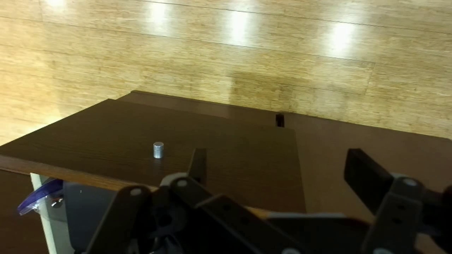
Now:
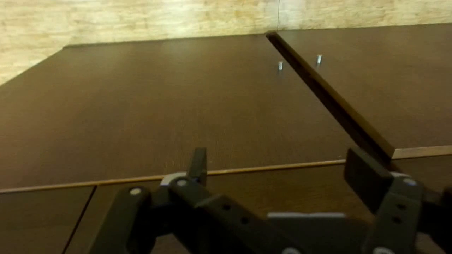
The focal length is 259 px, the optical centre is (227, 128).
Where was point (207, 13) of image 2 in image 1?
[235, 89]
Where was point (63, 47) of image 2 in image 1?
[131, 91]
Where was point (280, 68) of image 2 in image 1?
hidden
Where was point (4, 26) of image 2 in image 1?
[99, 70]
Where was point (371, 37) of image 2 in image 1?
[357, 136]
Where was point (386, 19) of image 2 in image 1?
[381, 123]
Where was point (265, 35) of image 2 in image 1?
[276, 113]
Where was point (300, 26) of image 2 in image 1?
[306, 113]
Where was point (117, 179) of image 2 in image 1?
hidden
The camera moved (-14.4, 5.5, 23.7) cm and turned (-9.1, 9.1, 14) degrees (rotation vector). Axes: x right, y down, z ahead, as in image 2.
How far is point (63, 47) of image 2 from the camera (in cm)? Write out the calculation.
In image 1: (131, 91)
Lens distortion: small
With the camera's turn undone = (131, 91) rotated by (9.1, -9.1, -14) degrees = (65, 76)
Parallax in y = 76 - 47 = 29 px
Pixels from centre = 76 - 128 = -52 px
Depth = (focal length * move down - pixels from centre * move ahead) / parallax = (259 * 5.5 - (-52) * 23.7) / 29 = (1424.5 - (-1232.4)) / 29 = 2656.9 / 29 = 91.6 cm
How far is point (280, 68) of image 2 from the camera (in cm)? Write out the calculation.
In image 1: hidden, so can't triangulate
Estimated depth ≈ 62.2 cm
